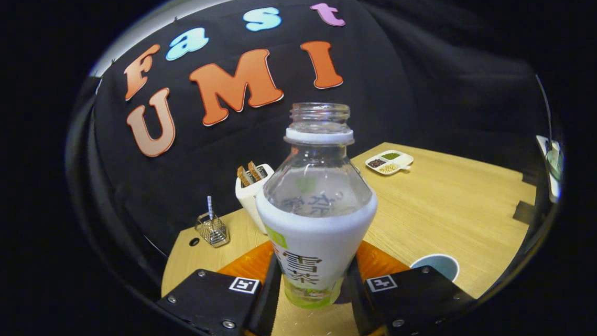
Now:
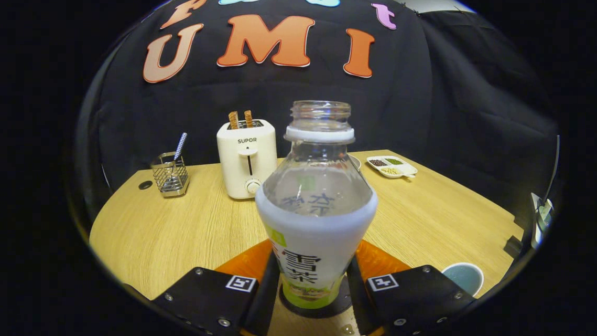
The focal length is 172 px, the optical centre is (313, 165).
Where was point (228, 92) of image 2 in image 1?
[226, 147]
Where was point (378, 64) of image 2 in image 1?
[344, 67]
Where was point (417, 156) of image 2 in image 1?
[417, 136]
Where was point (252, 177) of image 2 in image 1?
hidden
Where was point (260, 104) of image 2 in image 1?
[257, 146]
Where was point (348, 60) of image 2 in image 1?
[316, 75]
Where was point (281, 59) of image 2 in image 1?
[257, 100]
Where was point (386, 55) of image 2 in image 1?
[347, 55]
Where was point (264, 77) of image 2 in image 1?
[251, 123]
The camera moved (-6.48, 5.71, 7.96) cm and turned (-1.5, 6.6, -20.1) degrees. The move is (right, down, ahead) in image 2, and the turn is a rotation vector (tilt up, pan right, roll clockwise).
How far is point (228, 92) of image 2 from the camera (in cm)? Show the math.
In image 1: (226, 147)
Lens distortion: too large to triangulate
Depth ≈ 49.7 cm
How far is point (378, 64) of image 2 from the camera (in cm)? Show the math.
In image 1: (344, 67)
Lens distortion: too large to triangulate
Depth ≈ 66.3 cm
